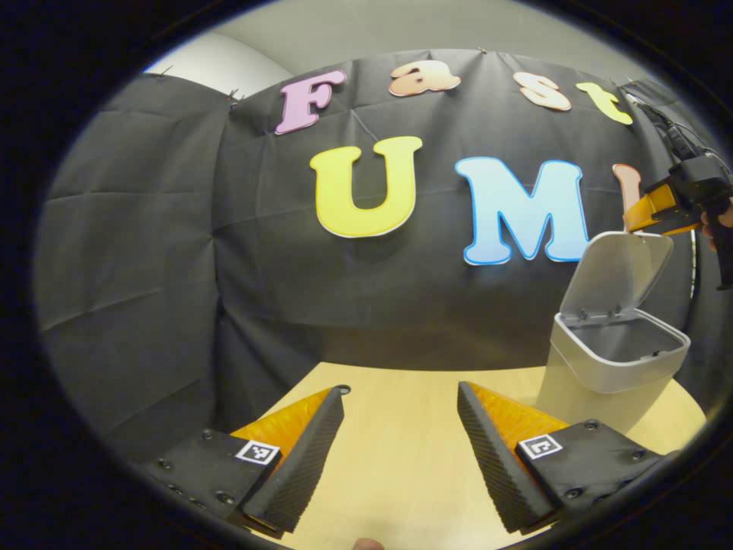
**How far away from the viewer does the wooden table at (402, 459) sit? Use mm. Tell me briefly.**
About 351 millimetres from the camera.

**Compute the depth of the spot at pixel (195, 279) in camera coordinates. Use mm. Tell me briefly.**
769 millimetres, roughly.

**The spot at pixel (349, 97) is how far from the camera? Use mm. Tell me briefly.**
611 millimetres from the camera.

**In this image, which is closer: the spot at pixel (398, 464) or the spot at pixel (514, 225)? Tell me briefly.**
Looks like the spot at pixel (398, 464).

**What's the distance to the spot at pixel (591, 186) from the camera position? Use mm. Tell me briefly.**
Depth: 433 millimetres.

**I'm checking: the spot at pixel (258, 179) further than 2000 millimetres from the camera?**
no

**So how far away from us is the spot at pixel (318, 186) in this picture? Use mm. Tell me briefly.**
Maybe 685 millimetres.

